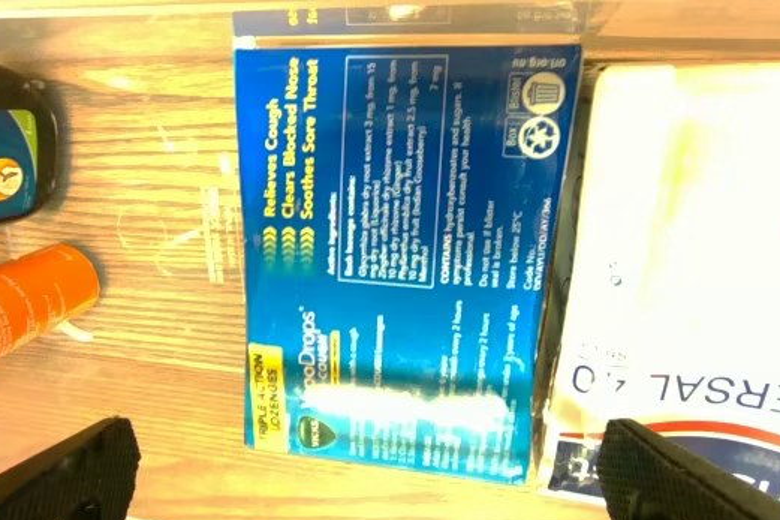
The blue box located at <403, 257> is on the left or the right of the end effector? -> Right
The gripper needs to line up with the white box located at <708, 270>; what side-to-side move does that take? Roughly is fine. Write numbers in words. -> Seven centimetres to the right
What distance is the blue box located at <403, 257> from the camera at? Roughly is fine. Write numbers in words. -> Twelve centimetres
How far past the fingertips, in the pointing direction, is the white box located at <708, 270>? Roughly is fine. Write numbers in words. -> Two centimetres
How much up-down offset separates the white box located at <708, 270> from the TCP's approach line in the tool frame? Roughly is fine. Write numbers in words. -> Three centimetres up
